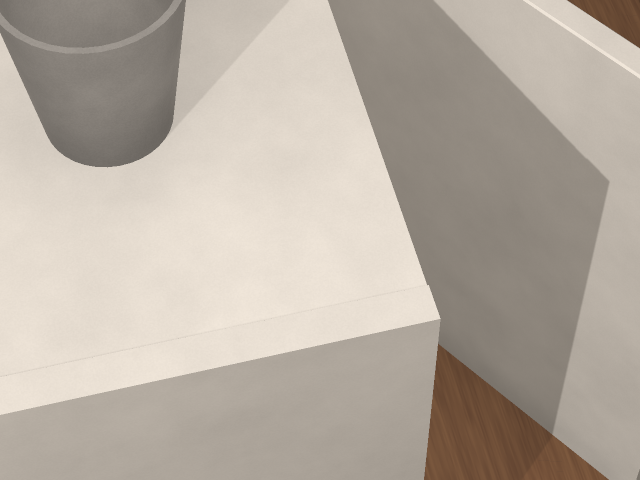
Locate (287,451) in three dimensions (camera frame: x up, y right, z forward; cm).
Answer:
(-9.1, -1.4, 73.5)

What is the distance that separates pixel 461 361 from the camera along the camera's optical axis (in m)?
1.049

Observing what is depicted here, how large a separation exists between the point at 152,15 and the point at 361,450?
209 millimetres

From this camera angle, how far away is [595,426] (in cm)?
97.5

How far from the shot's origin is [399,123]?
927 mm

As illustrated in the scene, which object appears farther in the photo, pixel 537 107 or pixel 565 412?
pixel 565 412

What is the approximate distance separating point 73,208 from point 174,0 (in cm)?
10.4

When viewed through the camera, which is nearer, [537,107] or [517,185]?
[537,107]

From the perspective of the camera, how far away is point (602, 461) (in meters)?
0.995

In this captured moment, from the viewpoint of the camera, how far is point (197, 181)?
28.26 inches

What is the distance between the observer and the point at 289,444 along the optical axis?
73.0 centimetres

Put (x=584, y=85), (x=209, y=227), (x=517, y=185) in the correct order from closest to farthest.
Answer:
(x=209, y=227) < (x=584, y=85) < (x=517, y=185)

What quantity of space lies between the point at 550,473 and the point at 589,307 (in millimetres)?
149

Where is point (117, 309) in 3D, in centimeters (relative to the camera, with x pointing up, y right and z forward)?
(-2.8, -8.0, 68.1)

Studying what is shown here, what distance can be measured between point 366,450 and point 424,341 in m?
0.085

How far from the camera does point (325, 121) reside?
2.416 ft

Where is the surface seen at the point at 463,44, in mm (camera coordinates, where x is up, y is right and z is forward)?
(95, 70, 835)

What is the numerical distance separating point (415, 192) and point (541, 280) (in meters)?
0.091

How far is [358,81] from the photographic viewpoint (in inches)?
36.65

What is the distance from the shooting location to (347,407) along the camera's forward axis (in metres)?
0.717

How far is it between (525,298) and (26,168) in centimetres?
33.0

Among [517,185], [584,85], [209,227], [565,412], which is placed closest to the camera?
[209,227]
